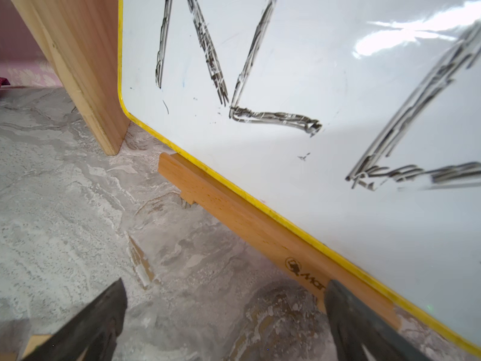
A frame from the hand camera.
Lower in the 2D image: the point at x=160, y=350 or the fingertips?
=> The point at x=160, y=350.
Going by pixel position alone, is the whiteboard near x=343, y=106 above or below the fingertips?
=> Above.
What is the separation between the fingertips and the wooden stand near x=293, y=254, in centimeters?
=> 5.5 centimeters.
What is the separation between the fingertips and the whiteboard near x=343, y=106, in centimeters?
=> 11.0 centimeters.
